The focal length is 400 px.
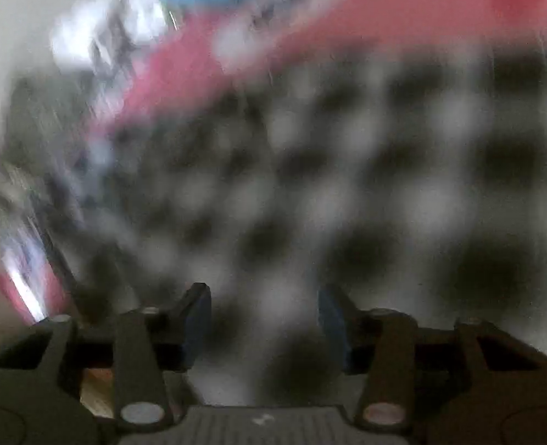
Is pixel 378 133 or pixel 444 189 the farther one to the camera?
pixel 378 133

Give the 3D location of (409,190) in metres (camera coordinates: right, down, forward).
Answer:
(0.059, -0.013, 0.172)

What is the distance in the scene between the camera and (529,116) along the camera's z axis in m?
0.150

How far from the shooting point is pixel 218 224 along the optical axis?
244 millimetres

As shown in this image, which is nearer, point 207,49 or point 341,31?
point 341,31

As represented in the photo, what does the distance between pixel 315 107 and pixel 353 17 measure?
16.3 centimetres

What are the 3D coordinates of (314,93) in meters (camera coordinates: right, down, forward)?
(0.027, -0.084, 0.261)

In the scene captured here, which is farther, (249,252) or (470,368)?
(249,252)

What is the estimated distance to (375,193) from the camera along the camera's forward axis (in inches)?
7.22

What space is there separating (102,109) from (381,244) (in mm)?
653

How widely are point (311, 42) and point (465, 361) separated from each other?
35.7cm

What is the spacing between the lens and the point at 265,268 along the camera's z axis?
0.660 feet

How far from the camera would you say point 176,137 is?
0.355 metres

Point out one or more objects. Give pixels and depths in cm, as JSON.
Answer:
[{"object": "plaid garment", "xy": [393, 168], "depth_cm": 18.6}]

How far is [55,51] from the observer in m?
0.735

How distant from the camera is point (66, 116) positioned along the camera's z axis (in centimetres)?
72.2

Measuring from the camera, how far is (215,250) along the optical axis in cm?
23.2

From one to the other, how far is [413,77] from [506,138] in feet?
0.259
